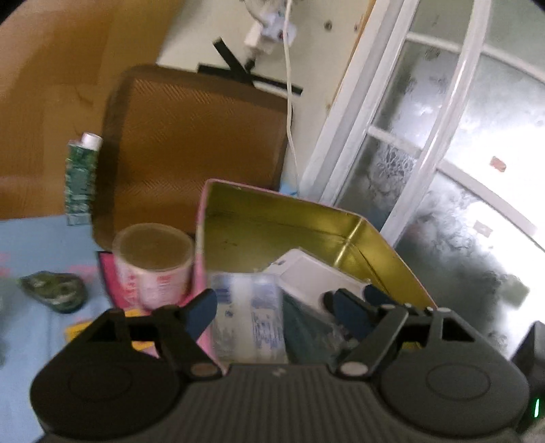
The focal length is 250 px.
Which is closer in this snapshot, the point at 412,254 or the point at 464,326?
the point at 464,326

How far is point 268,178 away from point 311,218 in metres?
0.140

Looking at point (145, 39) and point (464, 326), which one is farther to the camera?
point (145, 39)

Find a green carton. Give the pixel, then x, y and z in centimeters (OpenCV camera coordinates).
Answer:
[79,177], at (-27.2, -7.8, 26.1)

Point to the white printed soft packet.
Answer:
[246, 323]

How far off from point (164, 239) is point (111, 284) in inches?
3.17

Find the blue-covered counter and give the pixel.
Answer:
[34,272]

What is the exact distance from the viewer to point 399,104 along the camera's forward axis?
45.2 cm

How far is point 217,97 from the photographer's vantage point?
0.361 metres

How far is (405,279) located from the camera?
347mm

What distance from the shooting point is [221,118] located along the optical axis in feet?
1.263

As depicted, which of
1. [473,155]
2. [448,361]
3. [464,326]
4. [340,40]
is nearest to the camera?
[448,361]

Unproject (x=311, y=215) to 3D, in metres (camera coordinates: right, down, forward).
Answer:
(0.056, -0.034, 0.437)

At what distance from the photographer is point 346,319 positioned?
13.1 centimetres

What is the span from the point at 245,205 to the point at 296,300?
20.4 cm

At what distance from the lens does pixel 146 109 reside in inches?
12.08

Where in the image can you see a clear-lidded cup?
(153, 258)

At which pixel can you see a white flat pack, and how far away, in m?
(313, 276), 0.271 m

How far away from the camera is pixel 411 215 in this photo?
0.431 meters

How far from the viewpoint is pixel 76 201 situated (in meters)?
0.271

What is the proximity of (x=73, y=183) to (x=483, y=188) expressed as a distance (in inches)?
24.81

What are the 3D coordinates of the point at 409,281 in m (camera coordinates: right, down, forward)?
(0.194, 0.070, 0.339)
